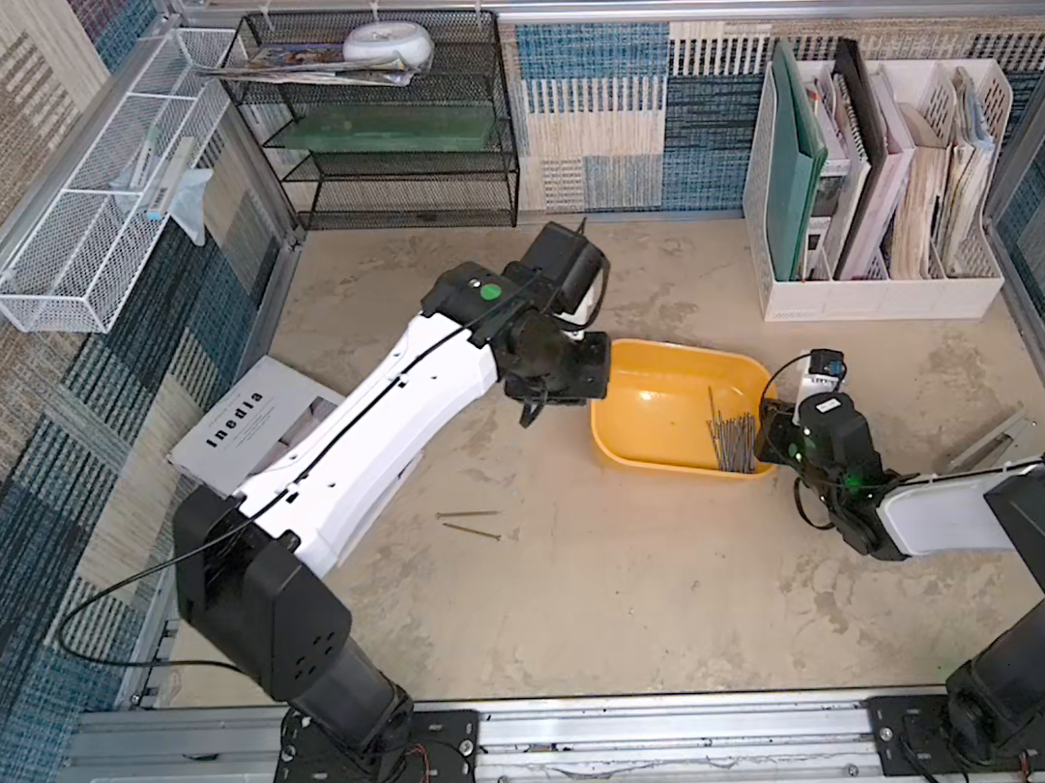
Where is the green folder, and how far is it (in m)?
(799, 150), 0.863 m
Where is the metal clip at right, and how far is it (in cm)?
(1014, 440), 94.4 cm
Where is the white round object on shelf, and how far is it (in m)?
(389, 41), 0.901 m
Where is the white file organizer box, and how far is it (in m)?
(873, 188), 0.905 m
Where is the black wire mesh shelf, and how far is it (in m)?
(365, 119), 1.077 m
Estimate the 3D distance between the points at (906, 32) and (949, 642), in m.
0.778
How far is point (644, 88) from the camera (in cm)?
108.7
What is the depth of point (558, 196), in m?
1.231
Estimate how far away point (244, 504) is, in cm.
43.9
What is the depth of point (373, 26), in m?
0.938
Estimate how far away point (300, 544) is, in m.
0.427
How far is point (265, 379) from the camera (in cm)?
99.7
